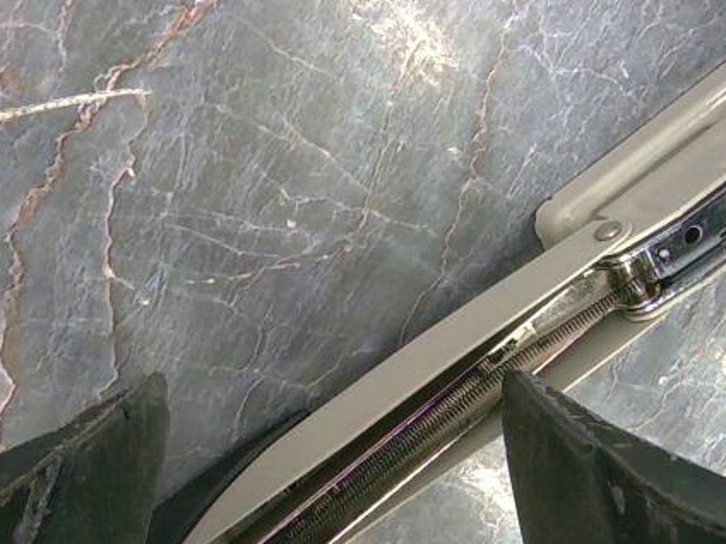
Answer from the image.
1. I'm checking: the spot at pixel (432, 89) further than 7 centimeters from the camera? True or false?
True.
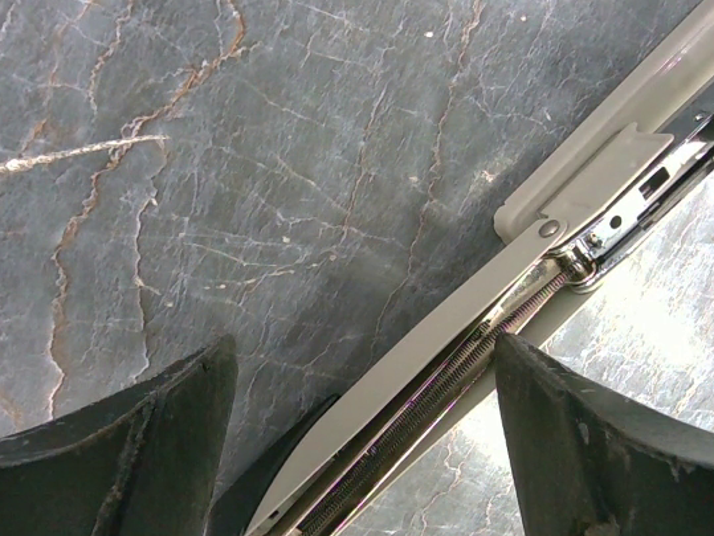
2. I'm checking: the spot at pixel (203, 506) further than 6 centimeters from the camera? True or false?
True.
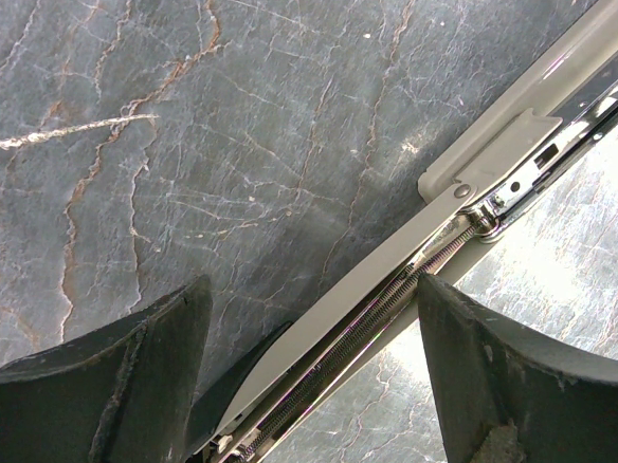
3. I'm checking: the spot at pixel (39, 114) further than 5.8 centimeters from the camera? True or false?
True.
